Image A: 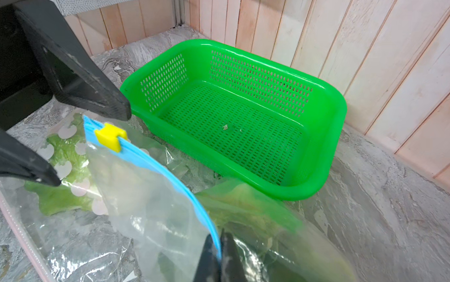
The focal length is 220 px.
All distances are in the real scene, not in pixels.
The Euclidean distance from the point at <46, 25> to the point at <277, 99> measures 17.3 inches.
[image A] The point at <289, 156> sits 17.3 inches from the camera.
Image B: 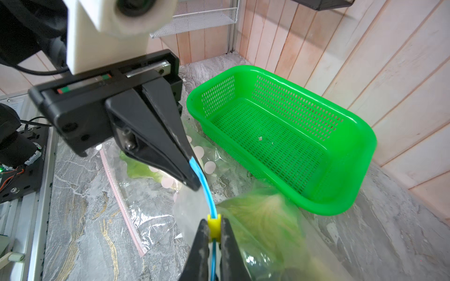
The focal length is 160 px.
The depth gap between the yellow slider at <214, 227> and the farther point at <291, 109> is 14.1 inches.
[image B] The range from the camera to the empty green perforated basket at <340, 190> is 10.5 inches.
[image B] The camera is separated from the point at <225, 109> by 19.9 inches.
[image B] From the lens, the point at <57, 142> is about 16.5 inches away.
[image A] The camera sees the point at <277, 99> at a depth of 19.5 inches.
